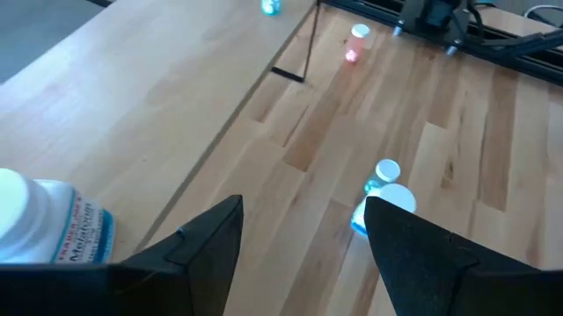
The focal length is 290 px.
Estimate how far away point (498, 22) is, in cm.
55.6
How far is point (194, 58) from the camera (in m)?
0.28
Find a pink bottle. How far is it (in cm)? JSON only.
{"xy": [361, 30], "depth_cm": 45.8}
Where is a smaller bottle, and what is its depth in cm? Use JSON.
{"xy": [385, 175], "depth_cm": 32.9}
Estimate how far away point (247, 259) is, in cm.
33.4
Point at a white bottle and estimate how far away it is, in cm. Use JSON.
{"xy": [55, 225], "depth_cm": 13.6}
